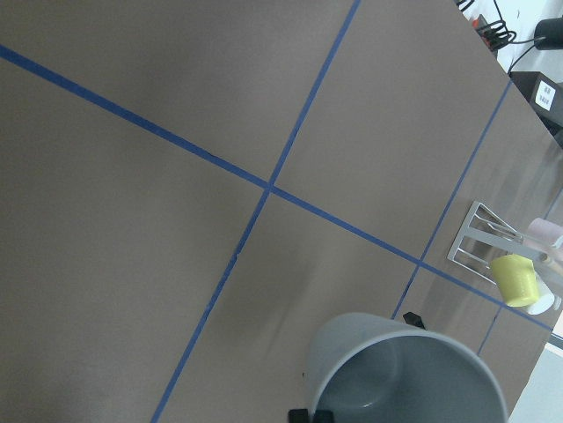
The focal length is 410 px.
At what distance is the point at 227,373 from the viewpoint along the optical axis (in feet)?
1.988

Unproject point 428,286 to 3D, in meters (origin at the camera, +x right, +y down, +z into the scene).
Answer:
(0.298, 0.148, 0.831)

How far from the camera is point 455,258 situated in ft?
2.799

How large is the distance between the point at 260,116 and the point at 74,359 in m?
0.366

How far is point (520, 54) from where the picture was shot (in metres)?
0.948

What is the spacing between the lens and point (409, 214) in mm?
734

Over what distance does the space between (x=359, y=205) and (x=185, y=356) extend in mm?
345

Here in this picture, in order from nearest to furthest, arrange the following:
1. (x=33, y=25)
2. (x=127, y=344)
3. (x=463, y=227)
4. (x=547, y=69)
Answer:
(x=33, y=25)
(x=127, y=344)
(x=463, y=227)
(x=547, y=69)

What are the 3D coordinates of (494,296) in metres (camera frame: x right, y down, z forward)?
(0.519, 0.201, 0.997)

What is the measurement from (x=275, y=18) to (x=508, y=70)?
0.698 m

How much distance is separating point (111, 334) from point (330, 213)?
344mm

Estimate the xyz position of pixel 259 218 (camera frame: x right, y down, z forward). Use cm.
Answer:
(-3.2, 0.6, 56.2)

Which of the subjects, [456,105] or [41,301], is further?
[456,105]

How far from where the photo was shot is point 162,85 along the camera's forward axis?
446mm

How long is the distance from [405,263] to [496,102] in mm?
354

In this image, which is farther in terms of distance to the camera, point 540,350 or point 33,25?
point 540,350

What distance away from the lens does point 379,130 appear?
0.638 meters

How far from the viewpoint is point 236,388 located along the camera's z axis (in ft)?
2.046

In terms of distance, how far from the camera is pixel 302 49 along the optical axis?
1.726ft

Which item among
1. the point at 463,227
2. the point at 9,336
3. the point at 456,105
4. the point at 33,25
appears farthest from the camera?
the point at 463,227

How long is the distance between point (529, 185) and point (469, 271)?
0.251 metres

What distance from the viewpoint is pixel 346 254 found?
674mm

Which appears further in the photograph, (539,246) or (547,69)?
(547,69)
